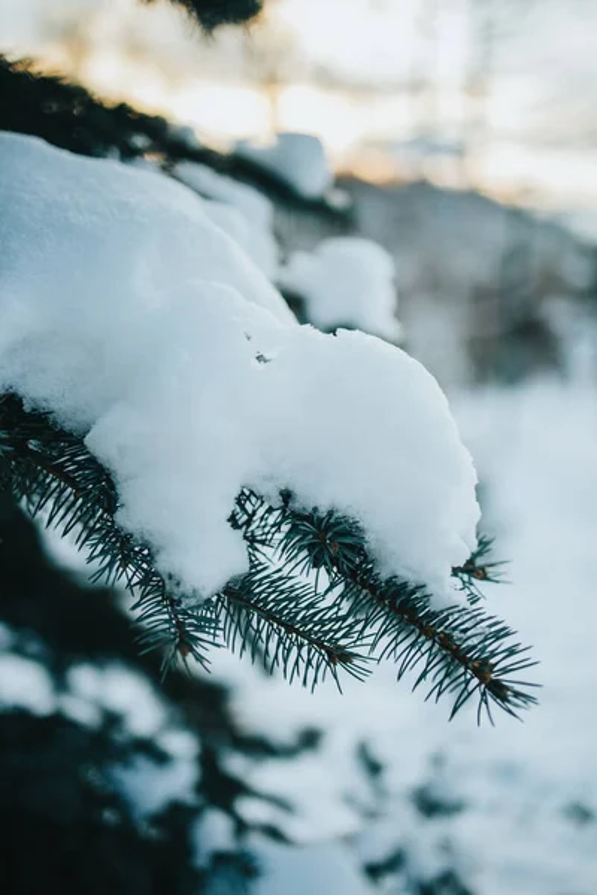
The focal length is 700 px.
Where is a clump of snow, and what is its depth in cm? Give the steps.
Position in the image: (345, 285)
Edges: (290, 258), (394, 309)
Apparent span = sqrt((394 - 290)^2 + (309 - 258)^2) = 116 px
Real span ≈ 11.0 cm
Distance from the camera = focal length * real span / apparent span = 700 * 11.0 / 116 = 66.4 cm
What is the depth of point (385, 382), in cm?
40.2
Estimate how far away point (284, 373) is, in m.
0.406
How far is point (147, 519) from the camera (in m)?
0.379
